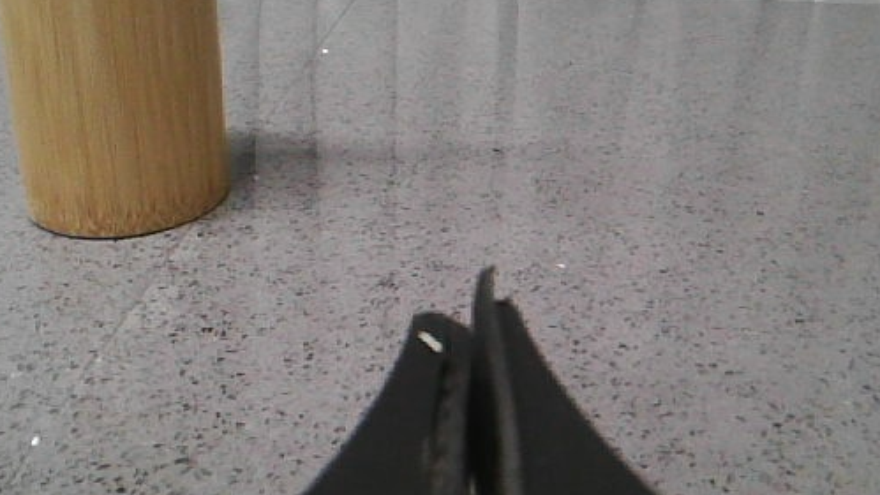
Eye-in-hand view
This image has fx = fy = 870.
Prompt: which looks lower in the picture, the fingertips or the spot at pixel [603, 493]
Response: The spot at pixel [603, 493].

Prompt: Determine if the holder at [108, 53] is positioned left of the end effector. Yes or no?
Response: Yes.

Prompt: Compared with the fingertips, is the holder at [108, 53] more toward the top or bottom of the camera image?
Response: Top.

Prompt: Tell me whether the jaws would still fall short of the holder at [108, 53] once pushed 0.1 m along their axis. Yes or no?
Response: Yes.

